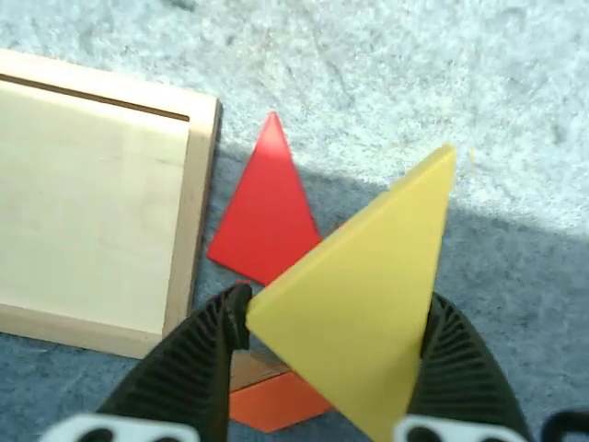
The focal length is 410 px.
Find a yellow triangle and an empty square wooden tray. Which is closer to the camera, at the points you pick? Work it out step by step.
Yellow triangle: pixel (368, 305), depth ≈ 11.5 cm
Empty square wooden tray: pixel (185, 239), depth ≈ 17.5 cm
Depths: 11.5 < 17.5
Answer: yellow triangle
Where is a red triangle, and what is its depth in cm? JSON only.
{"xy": [268, 212], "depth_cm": 17.2}
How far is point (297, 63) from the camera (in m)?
0.168
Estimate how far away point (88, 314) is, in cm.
18.9
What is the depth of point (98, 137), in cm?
17.2
